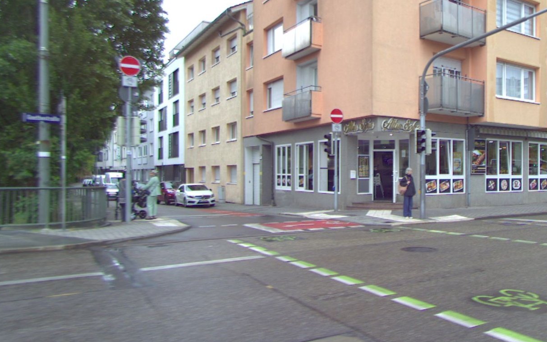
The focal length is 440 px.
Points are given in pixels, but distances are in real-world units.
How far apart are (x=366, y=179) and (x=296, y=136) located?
4.89 m

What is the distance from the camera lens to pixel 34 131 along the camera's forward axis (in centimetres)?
1515

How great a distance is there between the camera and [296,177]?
73.2ft

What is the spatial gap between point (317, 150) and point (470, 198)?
727 cm

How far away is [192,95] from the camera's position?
38.2 metres

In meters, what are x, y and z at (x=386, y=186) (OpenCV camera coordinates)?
(5.57, 0.71, 21.29)

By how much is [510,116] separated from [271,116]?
39.0 ft

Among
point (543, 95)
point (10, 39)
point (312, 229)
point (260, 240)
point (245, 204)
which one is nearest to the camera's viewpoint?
point (260, 240)

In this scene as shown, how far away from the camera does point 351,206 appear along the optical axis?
1787 centimetres

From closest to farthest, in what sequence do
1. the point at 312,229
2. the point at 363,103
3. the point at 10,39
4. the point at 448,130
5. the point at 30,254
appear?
the point at 30,254 < the point at 312,229 < the point at 10,39 < the point at 363,103 < the point at 448,130

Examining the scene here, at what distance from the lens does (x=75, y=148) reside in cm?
1547

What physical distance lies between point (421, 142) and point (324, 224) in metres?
4.95

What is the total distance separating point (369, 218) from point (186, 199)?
1587 cm

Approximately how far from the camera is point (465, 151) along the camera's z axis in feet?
61.2

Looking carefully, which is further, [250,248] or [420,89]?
[420,89]

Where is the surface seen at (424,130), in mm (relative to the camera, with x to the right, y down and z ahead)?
(5378, -1404, 15221)

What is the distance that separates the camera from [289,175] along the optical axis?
22924 mm

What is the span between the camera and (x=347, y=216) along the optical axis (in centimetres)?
1481

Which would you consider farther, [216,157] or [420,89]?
[216,157]

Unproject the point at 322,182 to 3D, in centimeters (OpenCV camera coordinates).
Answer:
(231, 54, 2066)

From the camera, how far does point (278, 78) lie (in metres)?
23.7

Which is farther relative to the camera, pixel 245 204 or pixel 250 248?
pixel 245 204

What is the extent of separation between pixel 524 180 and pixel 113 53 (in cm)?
1880
